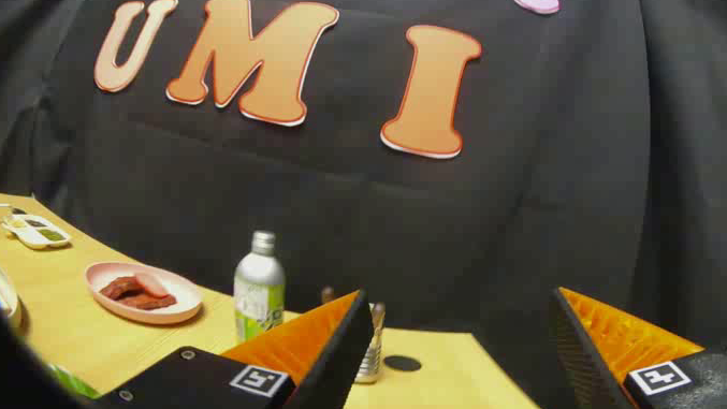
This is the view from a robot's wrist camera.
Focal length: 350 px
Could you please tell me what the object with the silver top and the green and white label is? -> It is a bottle.
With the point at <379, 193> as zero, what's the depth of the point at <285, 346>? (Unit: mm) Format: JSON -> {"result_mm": -594}
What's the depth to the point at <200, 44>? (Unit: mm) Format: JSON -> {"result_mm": 722}
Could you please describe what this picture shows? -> A gripper with orange-lined fingers is in front of a light wooden table holding a bottle, a plate of food and other tableware, with large orange letters on a black cloth behind it.
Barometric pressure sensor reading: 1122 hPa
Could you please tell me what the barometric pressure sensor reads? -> The barometric pressure sensor reads 1122 hPa.
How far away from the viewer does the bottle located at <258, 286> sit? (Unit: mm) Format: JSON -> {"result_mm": 407}
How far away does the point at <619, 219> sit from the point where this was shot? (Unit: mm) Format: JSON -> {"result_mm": 656}
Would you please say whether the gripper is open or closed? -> It is open.
